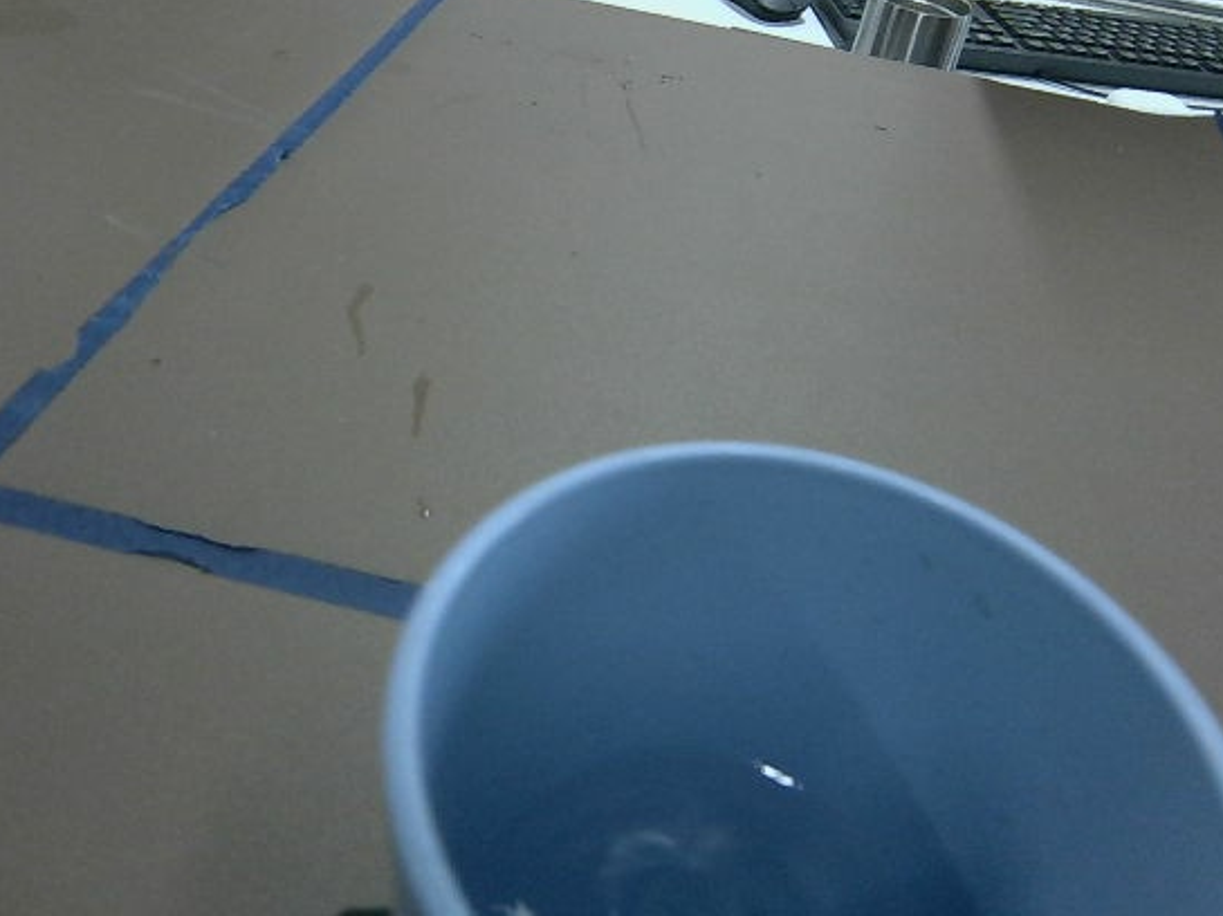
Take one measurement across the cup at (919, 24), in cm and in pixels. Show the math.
True span ≈ 5.4 cm
Endpoints: (865, 13), (966, 34)
Span in the image = √((966 - 865)² + (34 - 13)²) = 103 px
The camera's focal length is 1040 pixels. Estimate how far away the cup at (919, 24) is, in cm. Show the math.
Distance = focal length × true span / span in the image = 1040 × 5.4 / 103 = 54.5 cm
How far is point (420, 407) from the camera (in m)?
0.280
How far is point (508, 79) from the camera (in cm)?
45.4
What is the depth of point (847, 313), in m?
0.345
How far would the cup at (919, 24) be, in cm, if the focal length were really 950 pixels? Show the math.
Distance = focal length × true span / span in the image = 950 × 5.4 / 103 = 49.8 cm
